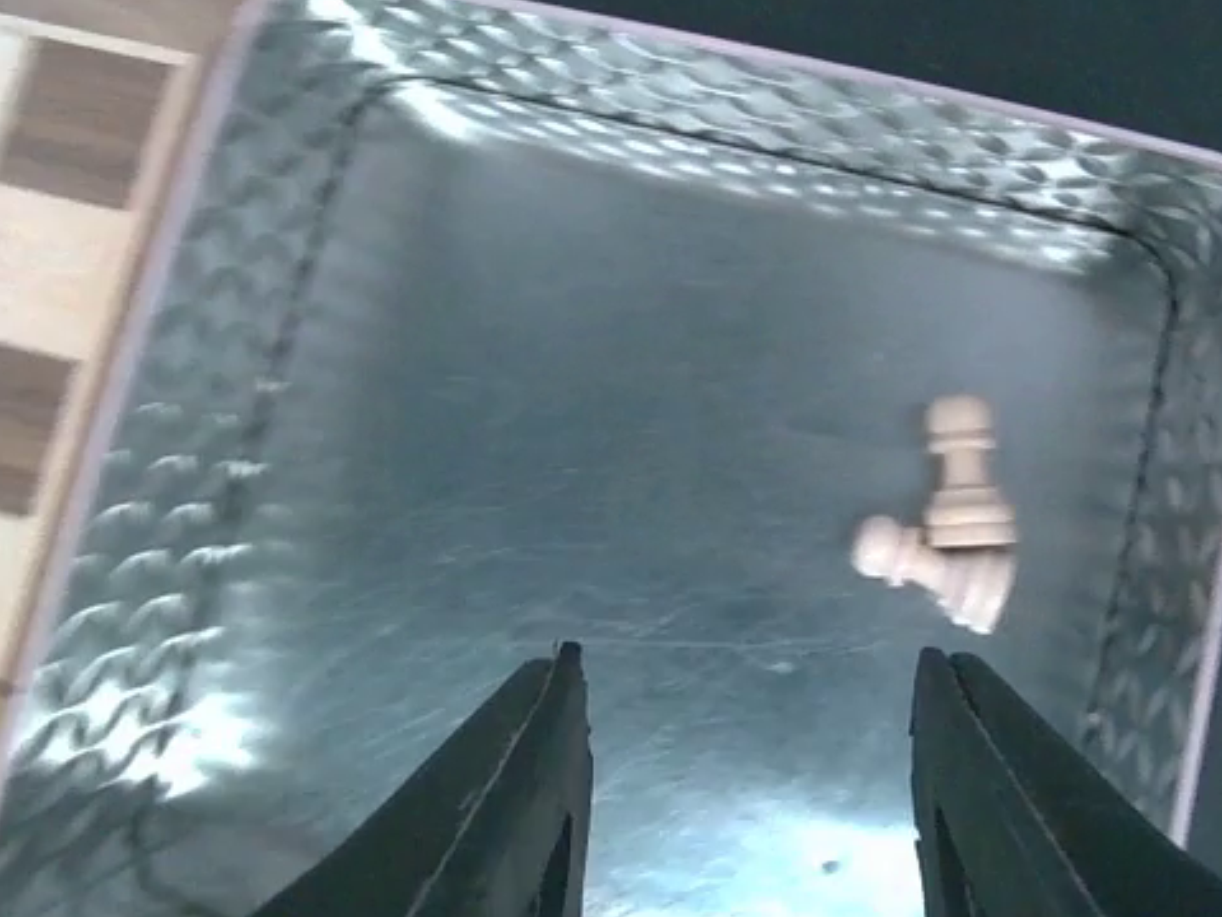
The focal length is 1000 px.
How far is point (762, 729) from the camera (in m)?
0.184
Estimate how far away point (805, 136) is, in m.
0.186
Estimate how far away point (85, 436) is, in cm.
17.8
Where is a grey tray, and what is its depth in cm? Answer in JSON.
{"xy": [553, 324], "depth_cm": 19.8}
